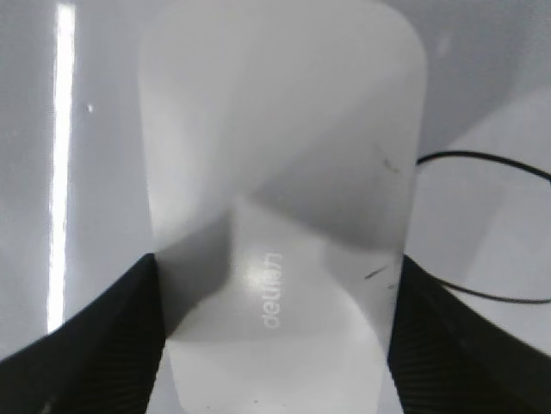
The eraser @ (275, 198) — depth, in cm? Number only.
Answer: 9.3
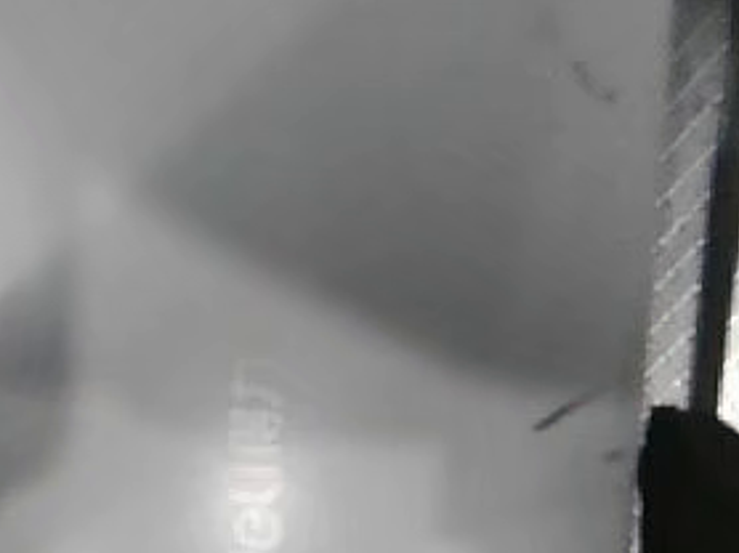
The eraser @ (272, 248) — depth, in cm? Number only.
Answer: 9.9
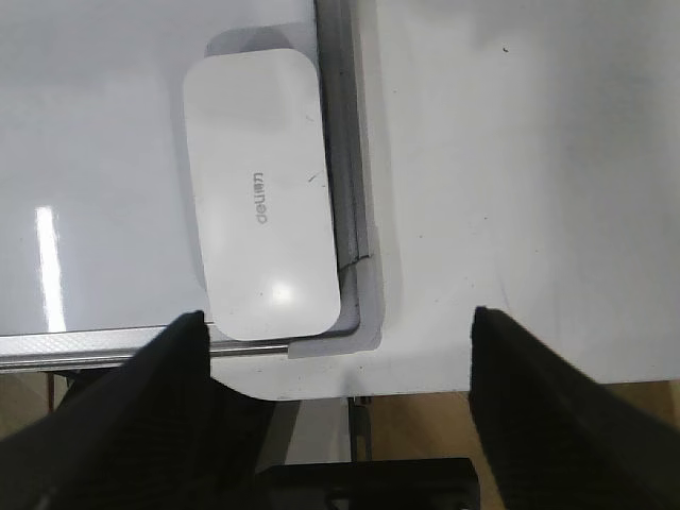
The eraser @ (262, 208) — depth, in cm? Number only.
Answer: 23.2
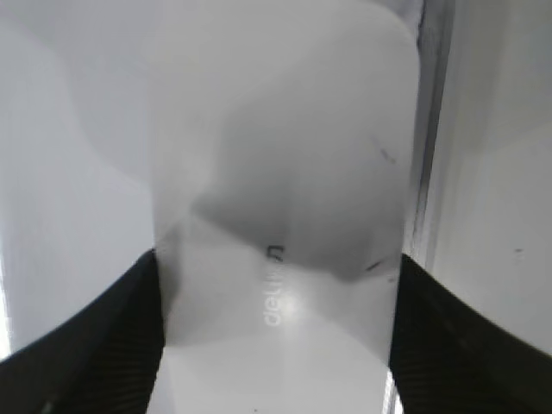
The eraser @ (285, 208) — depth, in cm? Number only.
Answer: 9.5
